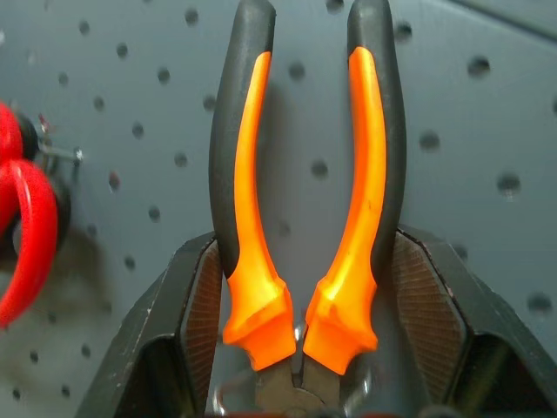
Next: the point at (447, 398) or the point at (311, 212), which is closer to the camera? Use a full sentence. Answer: When the point at (447, 398) and the point at (311, 212) are compared by distance to the camera, the closer is the point at (447, 398).
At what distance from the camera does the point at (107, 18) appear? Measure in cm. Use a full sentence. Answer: The camera is separated from the point at (107, 18) by 13.8 cm.
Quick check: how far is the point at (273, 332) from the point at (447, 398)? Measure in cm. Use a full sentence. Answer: The Euclidean distance from the point at (273, 332) to the point at (447, 398) measures 4.1 cm.
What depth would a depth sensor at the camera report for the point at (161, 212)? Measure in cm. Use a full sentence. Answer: The picture puts the point at (161, 212) at a depth of 12.7 cm.
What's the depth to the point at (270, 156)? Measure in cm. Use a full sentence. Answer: The z-distance from the camera to the point at (270, 156) is 11.5 cm.
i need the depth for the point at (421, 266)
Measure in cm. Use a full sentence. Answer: From the viewpoint of this photo, the point at (421, 266) is 7.9 cm away.
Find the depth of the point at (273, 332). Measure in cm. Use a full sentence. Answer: From where the picture was taken, the point at (273, 332) is about 8.8 cm away.
